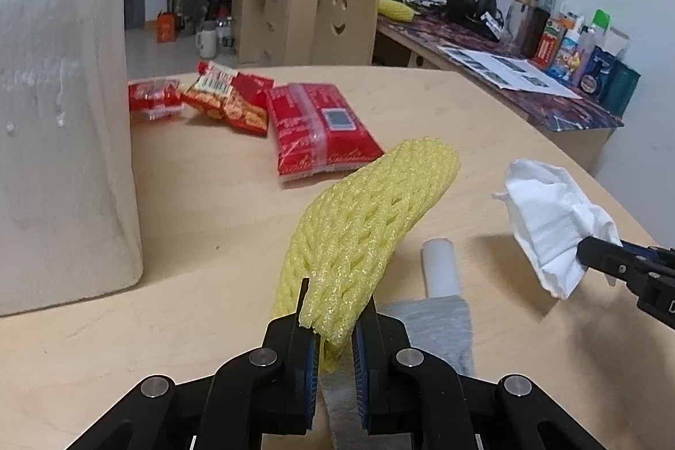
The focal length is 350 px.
How much distance separates the camera from the red wipes pack located at (320, 134) in cm? Reply in plain English. -> 25.6 cm, roughly.
Is the red wipes pack located at (320, 134)'s width under 5 cm? Write 1 for yes and 0 for no. -> 0
